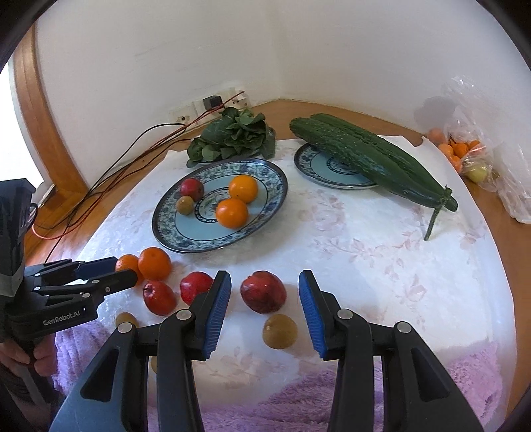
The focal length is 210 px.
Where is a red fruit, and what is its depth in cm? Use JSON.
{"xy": [262, 290], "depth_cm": 13.6}
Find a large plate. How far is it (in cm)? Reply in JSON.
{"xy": [194, 233], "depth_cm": 22.3}
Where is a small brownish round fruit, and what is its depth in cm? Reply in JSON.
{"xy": [279, 333], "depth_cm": 11.8}
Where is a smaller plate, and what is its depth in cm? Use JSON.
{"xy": [321, 168], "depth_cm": 26.9}
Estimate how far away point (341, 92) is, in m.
0.469
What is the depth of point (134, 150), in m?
0.504
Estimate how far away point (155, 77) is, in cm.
42.3
